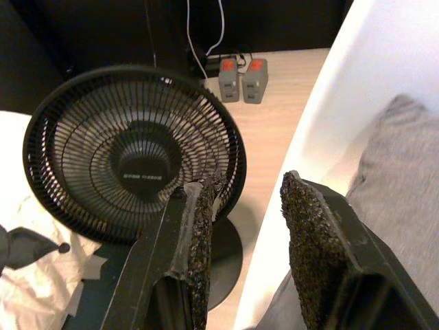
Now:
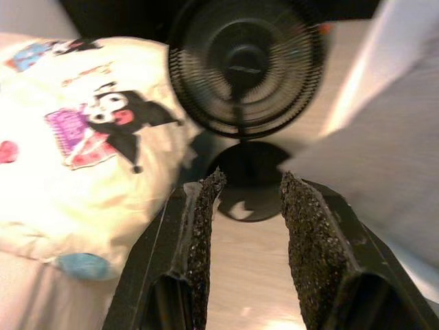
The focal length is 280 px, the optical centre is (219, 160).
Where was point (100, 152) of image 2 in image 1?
out of view
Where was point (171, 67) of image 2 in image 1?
[37, 180]
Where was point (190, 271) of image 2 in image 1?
on the gripper
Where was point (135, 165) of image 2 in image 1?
out of view
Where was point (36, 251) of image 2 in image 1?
out of view
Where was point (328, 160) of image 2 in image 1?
out of view
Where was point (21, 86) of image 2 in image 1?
out of view
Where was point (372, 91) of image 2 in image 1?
hidden
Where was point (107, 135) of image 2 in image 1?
out of view
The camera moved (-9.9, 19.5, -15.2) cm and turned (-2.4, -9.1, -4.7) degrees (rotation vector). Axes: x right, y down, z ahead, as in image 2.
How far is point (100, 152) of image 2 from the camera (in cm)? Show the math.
Same point in image 1: out of view, so can't triangulate
Depth ≈ 52.0 cm
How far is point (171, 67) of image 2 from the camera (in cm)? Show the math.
Same point in image 1: (37, 180)
Lens distortion: small
Without the rotation = (37, 180) rotated by (2.4, 9.1, 4.7) degrees = (94, 155)
Parallax in y = 155 − 67 = 88 px
Pixels from centre = 155 − 160 = -5 px
Depth = (focal length × move down − pixels from centre × move ahead) ÷ parallax = (280 × 19.5 − (-5) × (-15.2)) ÷ 88 = (5460 − 76) ÷ 88 = 5384 ÷ 88 = 61.2 cm
